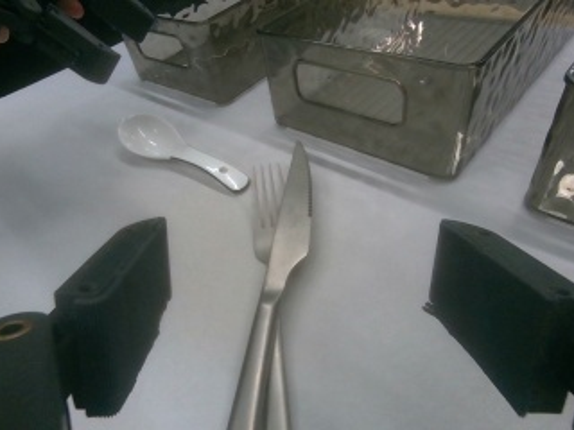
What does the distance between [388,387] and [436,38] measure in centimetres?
35.3

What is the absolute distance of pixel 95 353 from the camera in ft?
0.216

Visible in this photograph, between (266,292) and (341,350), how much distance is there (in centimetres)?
4.4

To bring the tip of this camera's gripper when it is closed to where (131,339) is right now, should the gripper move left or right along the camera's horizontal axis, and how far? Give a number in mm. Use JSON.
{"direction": "left", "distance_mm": 33}

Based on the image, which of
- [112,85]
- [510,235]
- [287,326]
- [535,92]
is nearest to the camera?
[287,326]

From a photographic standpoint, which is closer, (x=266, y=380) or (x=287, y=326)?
(x=266, y=380)

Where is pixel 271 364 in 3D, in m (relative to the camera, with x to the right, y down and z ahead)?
(-0.007, 0.067, 0.174)

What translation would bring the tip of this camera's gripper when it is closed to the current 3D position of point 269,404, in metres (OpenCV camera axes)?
(-0.010, 0.073, 0.051)

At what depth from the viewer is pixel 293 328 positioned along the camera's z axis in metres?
0.192

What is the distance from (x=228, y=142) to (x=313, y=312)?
0.568 ft

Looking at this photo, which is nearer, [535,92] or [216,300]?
[216,300]

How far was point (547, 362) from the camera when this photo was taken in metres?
0.070

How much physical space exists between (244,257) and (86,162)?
18.9 centimetres

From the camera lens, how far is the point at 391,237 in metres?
0.225

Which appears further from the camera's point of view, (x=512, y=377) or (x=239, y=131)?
(x=239, y=131)

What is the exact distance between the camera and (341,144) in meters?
0.287

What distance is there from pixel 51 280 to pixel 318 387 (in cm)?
17.6

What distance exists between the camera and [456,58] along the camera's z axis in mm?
359

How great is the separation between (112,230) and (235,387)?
145 millimetres

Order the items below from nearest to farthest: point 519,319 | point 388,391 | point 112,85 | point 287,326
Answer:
point 519,319 → point 388,391 → point 287,326 → point 112,85

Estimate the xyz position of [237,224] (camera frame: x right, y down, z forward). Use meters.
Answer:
(-0.032, 0.006, 0.248)

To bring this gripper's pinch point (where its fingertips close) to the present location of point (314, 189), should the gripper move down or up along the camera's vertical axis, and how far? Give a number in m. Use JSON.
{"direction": "up", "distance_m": 0.024}

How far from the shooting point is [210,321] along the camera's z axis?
200mm

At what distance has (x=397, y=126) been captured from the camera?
0.795 feet

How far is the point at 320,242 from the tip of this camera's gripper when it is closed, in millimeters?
118

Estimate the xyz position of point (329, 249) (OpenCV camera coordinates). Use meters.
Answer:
(0.024, 0.020, 0.225)

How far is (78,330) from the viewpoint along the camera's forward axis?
6.4cm
